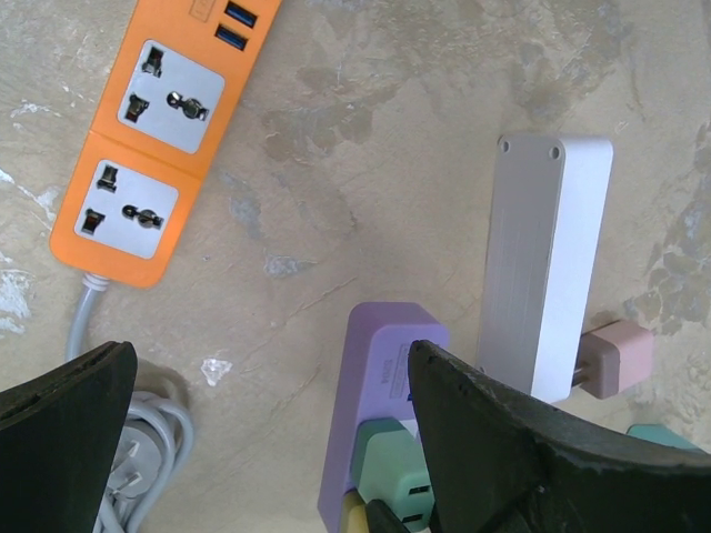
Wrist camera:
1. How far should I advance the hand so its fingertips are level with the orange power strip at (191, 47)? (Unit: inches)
Roughly 4.3 in.
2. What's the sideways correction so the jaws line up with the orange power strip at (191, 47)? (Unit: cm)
Just about 3.3 cm to the left.
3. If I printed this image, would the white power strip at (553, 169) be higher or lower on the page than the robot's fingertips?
The white power strip at (553, 169) is higher in the image.
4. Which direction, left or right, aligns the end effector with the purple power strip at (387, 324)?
right
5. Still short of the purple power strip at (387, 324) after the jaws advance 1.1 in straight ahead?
Yes
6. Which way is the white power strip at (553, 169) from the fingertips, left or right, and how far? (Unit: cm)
Probably 13.6 cm to the right.
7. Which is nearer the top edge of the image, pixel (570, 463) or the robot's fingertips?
The robot's fingertips are nearer the top of the image than pixel (570, 463).
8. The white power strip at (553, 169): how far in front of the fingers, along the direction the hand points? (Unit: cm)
It's 11.4 cm.
